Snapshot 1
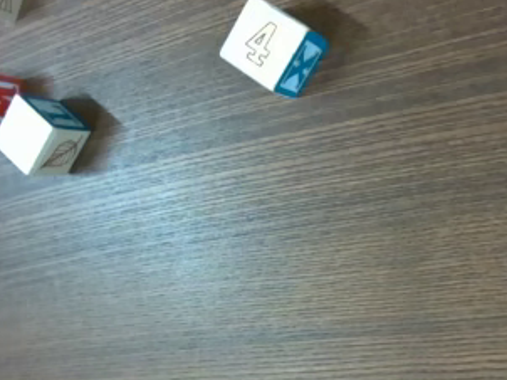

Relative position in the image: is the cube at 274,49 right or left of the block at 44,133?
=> right
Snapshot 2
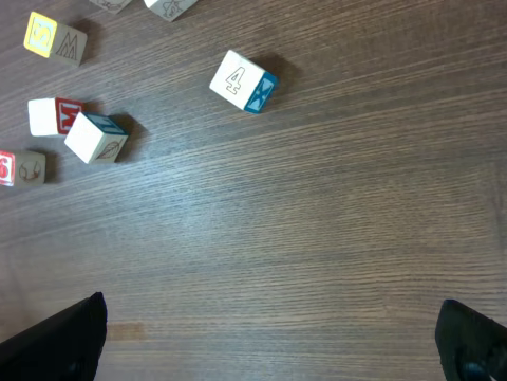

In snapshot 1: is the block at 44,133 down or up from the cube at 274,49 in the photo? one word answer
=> down
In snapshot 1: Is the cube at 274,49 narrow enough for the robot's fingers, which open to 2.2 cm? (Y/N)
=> N
